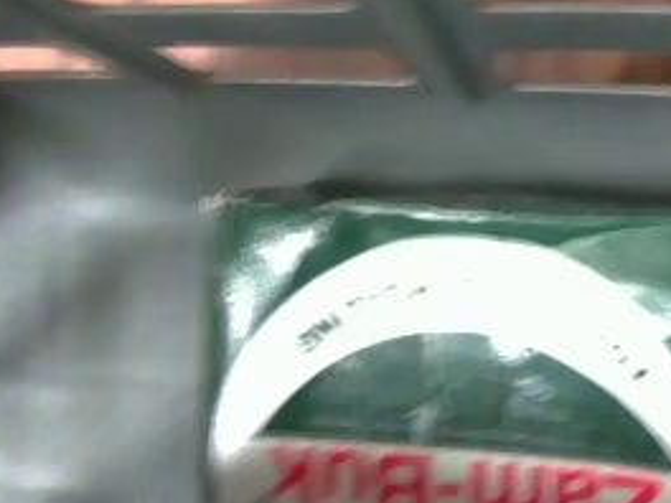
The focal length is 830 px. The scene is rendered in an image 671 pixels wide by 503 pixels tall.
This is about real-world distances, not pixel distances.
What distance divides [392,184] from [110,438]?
58 millimetres

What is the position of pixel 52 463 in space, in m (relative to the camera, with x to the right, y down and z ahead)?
(-0.042, 0.032, 0.131)

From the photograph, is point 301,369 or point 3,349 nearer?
point 301,369

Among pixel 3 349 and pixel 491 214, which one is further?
pixel 3 349

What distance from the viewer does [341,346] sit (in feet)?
0.299

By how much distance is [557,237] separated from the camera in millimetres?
83

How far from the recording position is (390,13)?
0.071 metres

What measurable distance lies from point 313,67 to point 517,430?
48 millimetres

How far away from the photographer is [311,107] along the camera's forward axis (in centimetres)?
10.8

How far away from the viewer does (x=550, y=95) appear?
9.5cm

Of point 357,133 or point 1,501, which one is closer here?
point 357,133

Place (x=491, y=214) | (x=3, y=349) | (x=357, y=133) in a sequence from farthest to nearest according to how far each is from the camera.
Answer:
(x=3, y=349), (x=357, y=133), (x=491, y=214)

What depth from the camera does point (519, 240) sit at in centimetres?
8.5

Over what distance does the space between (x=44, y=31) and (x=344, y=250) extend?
0.037 meters

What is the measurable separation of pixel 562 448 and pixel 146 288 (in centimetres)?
6.7

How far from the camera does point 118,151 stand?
122mm

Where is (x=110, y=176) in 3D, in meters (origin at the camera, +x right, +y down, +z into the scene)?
(-0.031, -0.011, 0.124)

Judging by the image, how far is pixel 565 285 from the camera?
0.083 metres

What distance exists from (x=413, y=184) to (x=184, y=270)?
0.119ft

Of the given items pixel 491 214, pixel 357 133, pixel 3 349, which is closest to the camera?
pixel 491 214

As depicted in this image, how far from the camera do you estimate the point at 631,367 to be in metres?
0.081

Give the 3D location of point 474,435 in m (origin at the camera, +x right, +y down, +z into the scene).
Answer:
(0.015, 0.020, 0.086)
